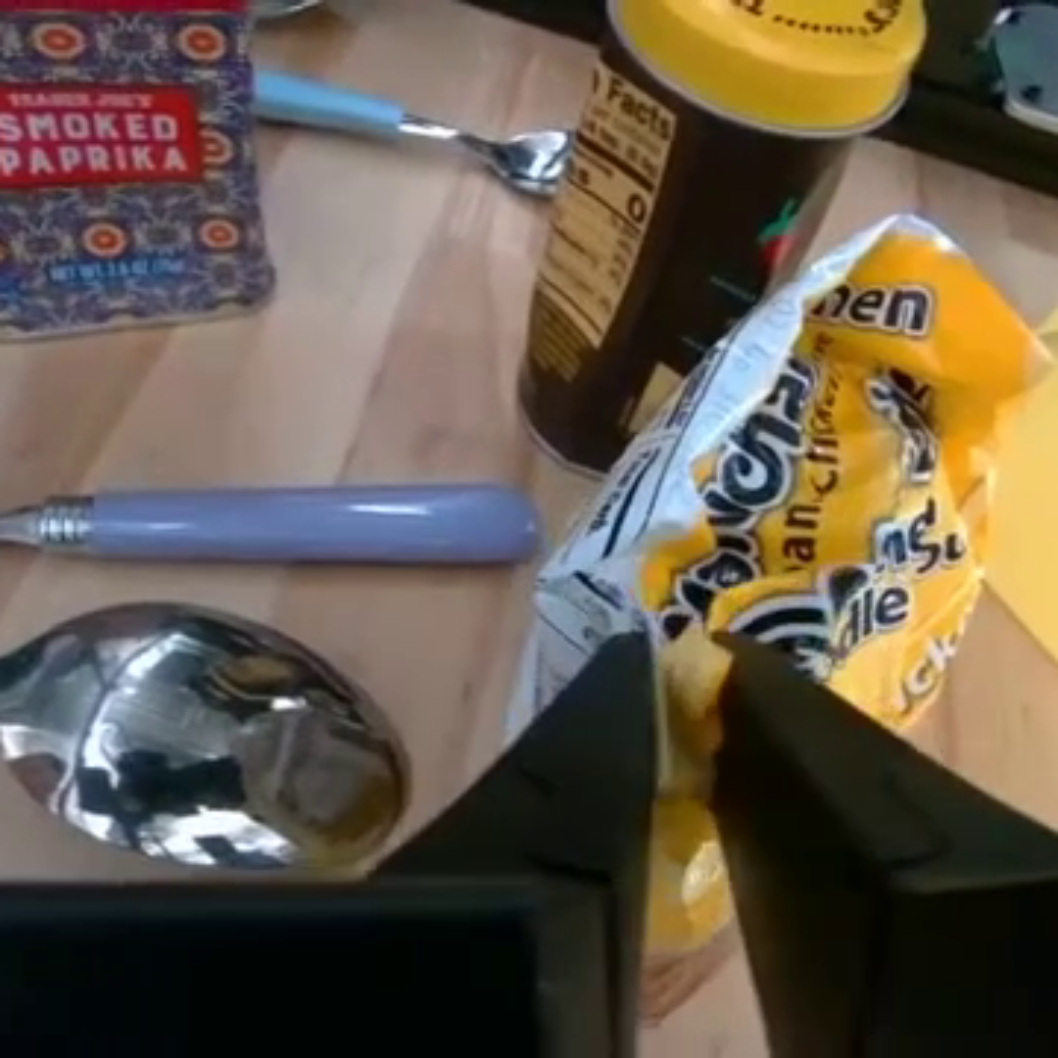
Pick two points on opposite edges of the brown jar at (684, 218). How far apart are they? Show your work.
Real size ≈ 4.5 cm
Edge pixels: (562, 185), (803, 251)
Size in pixels = √((803 − 562)² + (251 − 185)²) = 250 px
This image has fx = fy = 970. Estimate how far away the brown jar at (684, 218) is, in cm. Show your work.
Depth = focal length × real size / size in pixels = 970 × 4.5 / 250 = 17.5 cm
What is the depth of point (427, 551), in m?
0.19
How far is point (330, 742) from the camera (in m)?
0.16
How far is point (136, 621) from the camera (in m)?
0.16
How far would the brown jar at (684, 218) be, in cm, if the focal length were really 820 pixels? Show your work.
Depth = focal length × real size / size in pixels = 820 × 4.5 / 250 = 14.8 cm
